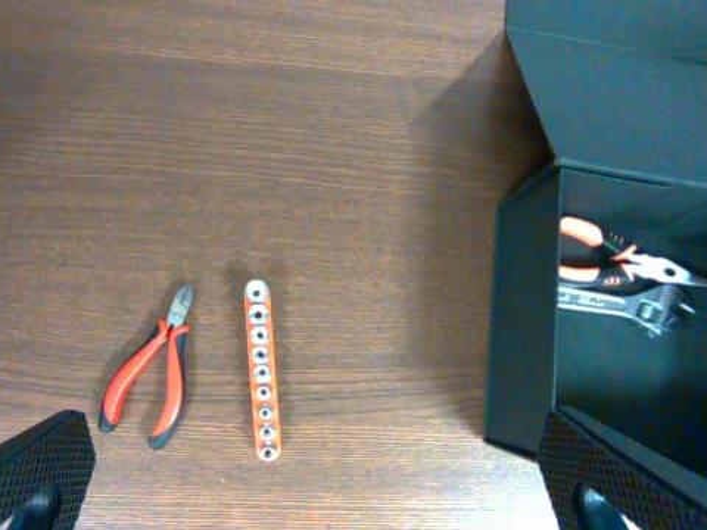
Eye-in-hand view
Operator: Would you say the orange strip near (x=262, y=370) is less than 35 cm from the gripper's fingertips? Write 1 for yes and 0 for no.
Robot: 1
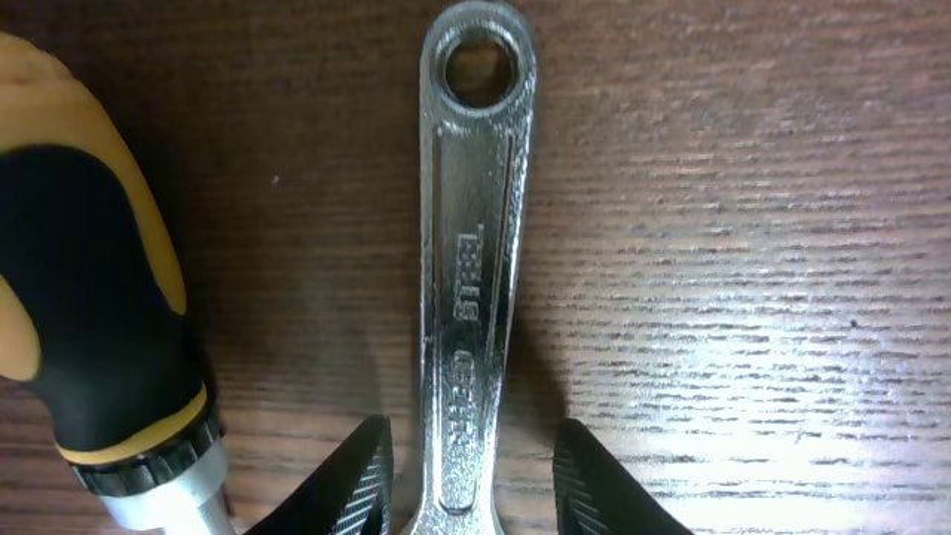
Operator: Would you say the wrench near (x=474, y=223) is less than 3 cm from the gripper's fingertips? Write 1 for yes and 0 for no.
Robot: 0
